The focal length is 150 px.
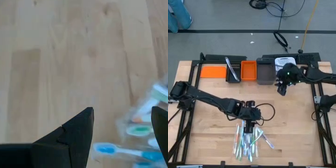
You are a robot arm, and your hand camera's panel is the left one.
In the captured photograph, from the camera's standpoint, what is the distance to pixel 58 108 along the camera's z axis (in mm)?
234

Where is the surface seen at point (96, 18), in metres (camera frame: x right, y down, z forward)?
(0.023, -0.112, 0.261)

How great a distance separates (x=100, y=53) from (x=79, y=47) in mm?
37

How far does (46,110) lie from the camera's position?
0.237 m

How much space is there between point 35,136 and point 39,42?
0.496 ft

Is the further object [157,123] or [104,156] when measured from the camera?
[104,156]

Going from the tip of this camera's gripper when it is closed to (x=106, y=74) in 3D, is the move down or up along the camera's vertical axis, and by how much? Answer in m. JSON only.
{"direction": "up", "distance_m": 0.034}

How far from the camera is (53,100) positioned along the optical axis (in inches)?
9.42

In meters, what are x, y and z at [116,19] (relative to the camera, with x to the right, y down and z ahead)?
(0.056, -0.110, 0.254)

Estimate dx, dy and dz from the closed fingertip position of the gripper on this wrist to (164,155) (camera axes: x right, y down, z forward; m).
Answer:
(0.019, 0.022, -0.025)

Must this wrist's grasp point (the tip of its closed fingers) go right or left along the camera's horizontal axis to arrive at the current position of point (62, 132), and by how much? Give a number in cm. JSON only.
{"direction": "left", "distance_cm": 3.7}

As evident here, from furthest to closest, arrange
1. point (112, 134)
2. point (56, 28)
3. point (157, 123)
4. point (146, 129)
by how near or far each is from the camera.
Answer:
point (56, 28), point (112, 134), point (146, 129), point (157, 123)

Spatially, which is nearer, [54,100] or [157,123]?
[157,123]

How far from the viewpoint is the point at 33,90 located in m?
0.249

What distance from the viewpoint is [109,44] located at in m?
0.245

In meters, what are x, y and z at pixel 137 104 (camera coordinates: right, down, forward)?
(0.078, 0.030, 0.212)

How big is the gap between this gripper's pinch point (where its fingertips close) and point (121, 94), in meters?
0.119

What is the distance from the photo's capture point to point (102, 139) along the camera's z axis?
0.694ft

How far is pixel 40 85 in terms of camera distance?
249 mm

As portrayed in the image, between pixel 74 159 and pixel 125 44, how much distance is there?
0.210 metres

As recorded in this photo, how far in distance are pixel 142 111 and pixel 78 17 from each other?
192 mm

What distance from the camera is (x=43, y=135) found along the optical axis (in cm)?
22.9

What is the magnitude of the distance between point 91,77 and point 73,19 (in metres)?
0.110

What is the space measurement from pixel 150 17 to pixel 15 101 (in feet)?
0.852

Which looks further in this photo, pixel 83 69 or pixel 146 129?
pixel 83 69

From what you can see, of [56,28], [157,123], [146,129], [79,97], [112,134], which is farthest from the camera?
[56,28]

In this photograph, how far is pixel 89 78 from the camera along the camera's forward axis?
23.7 cm
